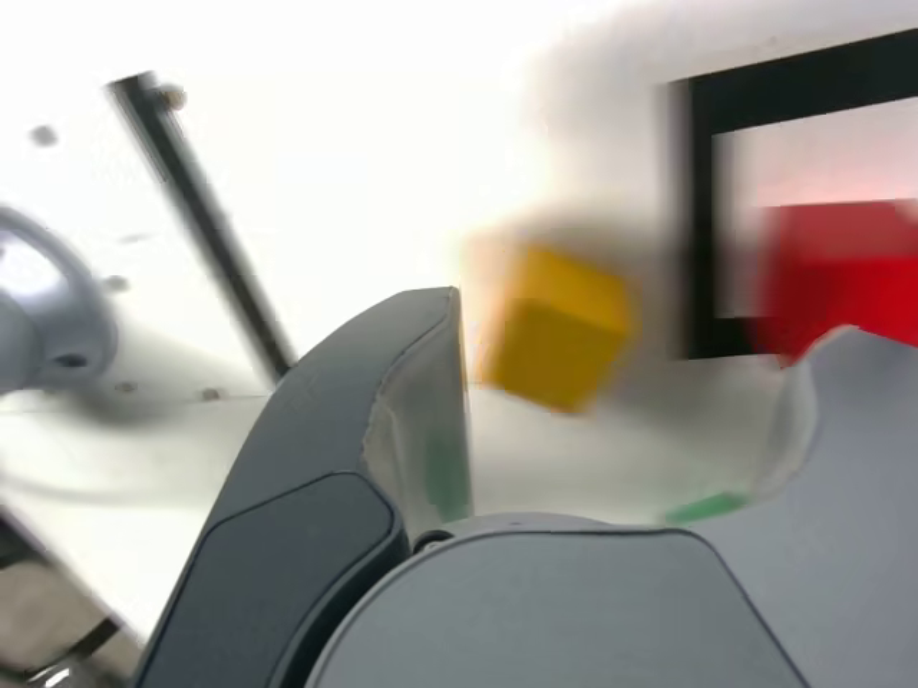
check: width of the yellow block < 9 centimeters? (yes/no) -> Yes.
Compute the depth of the yellow block in camera coordinates. I need it in cm. -> 17.7
How far from the camera would you say the black square is? I need it in cm. -> 15.7
What is the direct line distance between the black square at pixel column 865, row 72 and the yellow block at pixel column 565, row 328? I need it in cm. -> 11.0
